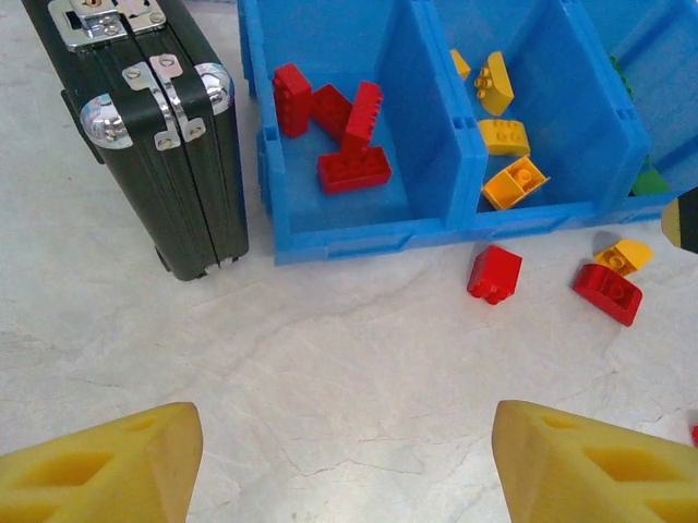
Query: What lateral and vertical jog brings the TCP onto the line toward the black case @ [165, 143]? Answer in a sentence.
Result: Pointing the fingers straight at the black case @ [165, 143] calls for a shift of 7.9 cm left and 3.7 cm up.
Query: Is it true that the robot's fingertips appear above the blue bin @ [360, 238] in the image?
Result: No.
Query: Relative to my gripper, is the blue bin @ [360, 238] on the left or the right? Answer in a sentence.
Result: Measured against the claw, the blue bin @ [360, 238] lies right.
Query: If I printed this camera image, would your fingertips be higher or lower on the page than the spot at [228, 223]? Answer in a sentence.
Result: In the camera image, the fingertips appear lower than the spot at [228, 223].
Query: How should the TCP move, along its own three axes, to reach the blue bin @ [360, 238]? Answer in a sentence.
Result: Using the gripper's own axes, the move from the fingertips to the blue bin @ [360, 238] is 1.4 cm right, 6.0 cm down and 24.8 cm forward.
